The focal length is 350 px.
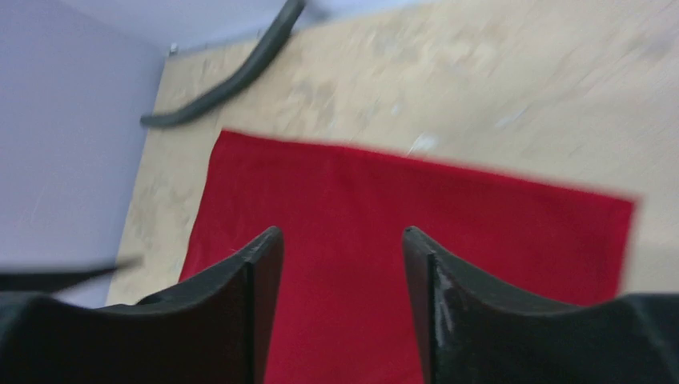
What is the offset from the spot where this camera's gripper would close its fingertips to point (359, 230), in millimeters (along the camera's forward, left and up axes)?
(176, -14, -16)

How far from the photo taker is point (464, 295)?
0.076 metres

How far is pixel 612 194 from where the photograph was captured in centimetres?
21.9

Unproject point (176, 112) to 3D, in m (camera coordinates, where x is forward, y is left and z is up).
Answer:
(0.520, 0.255, 0.129)

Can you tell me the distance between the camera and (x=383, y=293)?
0.300 m

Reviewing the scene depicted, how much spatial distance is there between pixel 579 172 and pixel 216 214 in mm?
404

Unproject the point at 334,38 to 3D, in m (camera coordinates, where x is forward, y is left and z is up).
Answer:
(0.390, 0.013, 0.179)

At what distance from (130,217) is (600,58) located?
685 mm

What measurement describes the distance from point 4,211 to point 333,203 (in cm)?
55.2

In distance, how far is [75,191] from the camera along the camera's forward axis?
0.601 metres

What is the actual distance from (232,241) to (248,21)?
31.3cm

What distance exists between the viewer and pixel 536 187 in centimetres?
24.5

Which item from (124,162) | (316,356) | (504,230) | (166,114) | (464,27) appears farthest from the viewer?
(124,162)

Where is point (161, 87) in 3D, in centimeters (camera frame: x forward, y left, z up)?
(63.2, 33.9, 20.3)

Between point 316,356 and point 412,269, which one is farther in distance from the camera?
point 316,356

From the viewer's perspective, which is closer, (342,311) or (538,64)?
(538,64)

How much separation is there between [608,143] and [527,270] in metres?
0.099

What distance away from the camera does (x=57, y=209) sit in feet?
1.916

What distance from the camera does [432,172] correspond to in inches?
11.52

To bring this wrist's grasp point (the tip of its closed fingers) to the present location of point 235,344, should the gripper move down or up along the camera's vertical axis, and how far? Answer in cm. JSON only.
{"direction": "down", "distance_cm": 2.1}

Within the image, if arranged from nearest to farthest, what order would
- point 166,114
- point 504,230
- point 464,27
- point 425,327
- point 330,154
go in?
point 425,327 < point 504,230 < point 464,27 < point 330,154 < point 166,114

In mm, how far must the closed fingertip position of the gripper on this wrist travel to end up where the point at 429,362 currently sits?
63

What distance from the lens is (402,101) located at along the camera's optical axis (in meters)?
0.323

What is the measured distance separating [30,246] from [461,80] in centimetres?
69.3

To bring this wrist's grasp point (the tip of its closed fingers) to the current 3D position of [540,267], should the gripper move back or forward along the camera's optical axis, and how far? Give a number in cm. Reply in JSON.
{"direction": "forward", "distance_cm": 8.4}

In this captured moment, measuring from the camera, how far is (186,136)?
0.545 m

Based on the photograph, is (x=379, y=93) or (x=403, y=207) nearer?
(x=403, y=207)
